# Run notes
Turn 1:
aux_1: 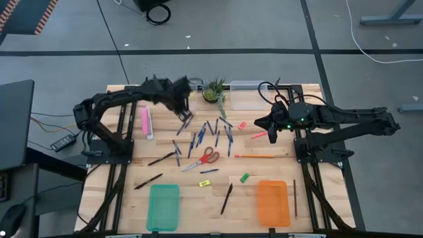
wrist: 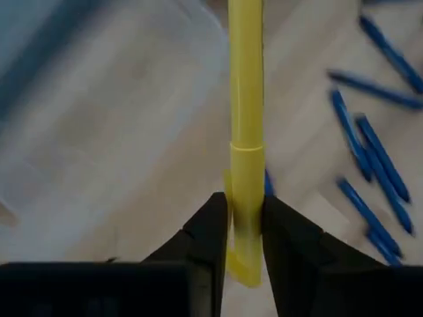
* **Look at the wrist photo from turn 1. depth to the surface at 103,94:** 10.0 inches
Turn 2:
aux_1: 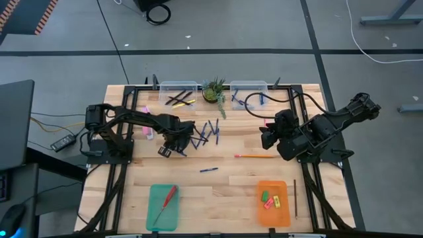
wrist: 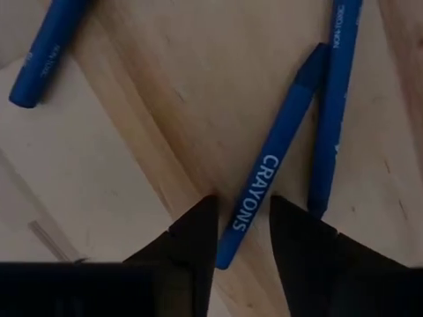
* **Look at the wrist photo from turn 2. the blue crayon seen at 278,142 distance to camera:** 3.7 inches
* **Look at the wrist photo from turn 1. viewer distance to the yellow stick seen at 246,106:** 3.2 inches
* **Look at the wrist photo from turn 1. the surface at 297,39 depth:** 9.6 inches
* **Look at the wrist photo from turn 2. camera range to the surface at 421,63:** 3.6 inches
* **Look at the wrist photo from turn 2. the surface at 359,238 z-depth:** 4.5 inches
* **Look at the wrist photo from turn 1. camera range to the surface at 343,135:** 9.6 inches
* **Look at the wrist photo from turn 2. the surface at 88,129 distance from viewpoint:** 4.0 inches
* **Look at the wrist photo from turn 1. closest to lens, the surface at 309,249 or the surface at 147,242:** The surface at 309,249
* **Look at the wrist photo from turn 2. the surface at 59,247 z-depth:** 4.6 inches
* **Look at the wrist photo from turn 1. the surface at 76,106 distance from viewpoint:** 10.1 inches
